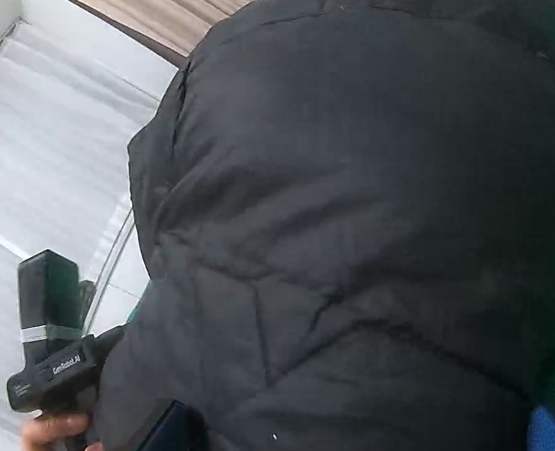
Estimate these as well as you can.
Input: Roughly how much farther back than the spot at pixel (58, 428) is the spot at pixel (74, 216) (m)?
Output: 1.99 m
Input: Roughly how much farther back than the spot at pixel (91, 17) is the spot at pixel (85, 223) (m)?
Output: 0.38 m
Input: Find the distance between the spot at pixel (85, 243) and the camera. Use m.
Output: 2.27 m
